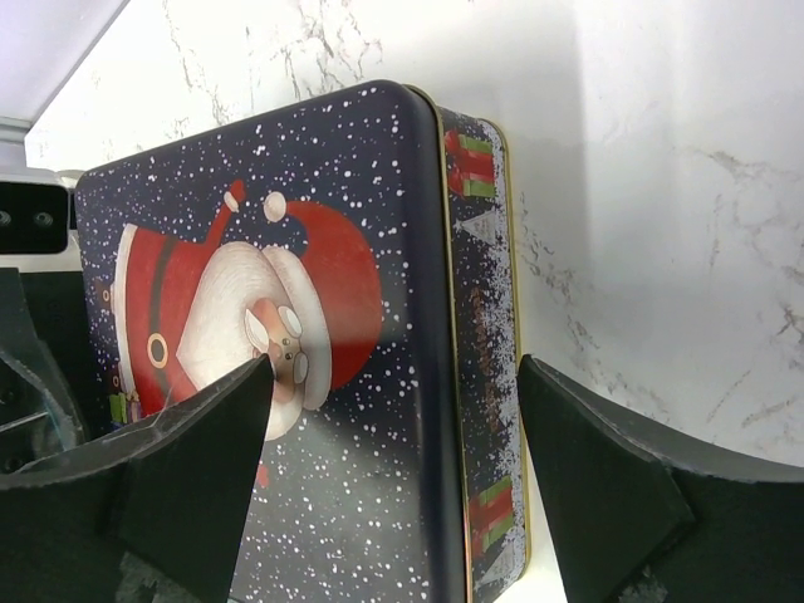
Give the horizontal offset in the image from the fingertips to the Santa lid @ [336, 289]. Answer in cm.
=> left 1.6 cm
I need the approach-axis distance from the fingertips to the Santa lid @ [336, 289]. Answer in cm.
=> 1.1 cm
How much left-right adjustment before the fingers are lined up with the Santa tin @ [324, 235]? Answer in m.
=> left 0.019 m
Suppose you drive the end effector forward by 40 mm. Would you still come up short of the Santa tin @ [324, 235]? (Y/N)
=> N
